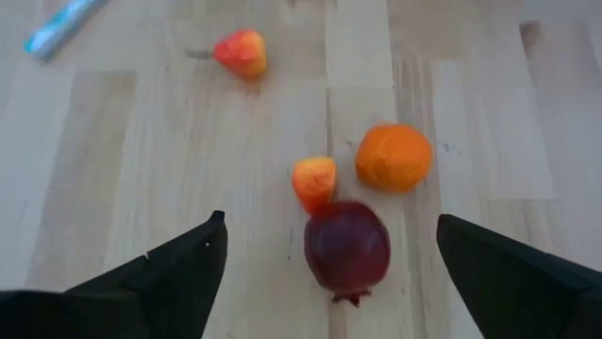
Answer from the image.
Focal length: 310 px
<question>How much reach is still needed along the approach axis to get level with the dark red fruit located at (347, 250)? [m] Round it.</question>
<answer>Roughly 0.02m.</answer>
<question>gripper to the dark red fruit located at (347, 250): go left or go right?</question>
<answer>Right!</answer>
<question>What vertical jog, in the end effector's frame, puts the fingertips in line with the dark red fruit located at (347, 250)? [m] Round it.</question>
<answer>Target offset 0.03m down.</answer>
